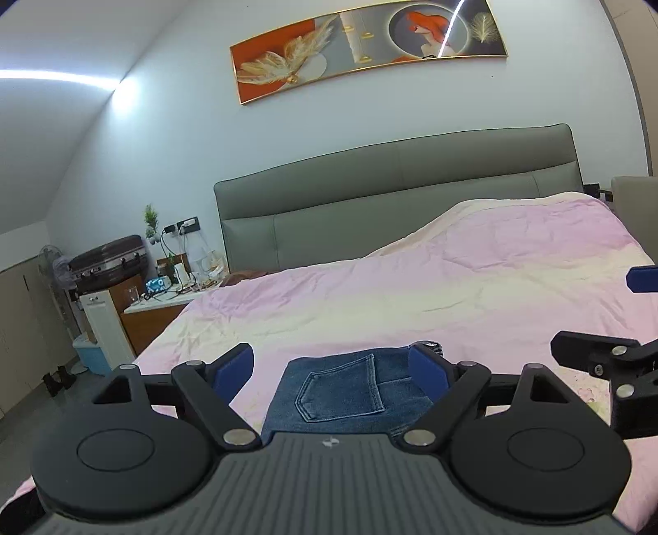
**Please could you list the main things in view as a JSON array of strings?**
["bed", "headboard", "bed cover", "folded denim garment", "wall art", "bedside cabinet", "small green plant", "wall socket", "fan", "black gripper arms"]

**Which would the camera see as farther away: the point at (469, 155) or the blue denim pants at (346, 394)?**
The point at (469, 155)

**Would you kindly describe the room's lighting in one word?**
Bright

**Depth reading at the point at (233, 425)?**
0.2 ft

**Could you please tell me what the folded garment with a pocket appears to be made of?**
Blue denim

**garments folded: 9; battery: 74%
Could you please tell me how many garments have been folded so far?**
So far, 9 garments have been folded.

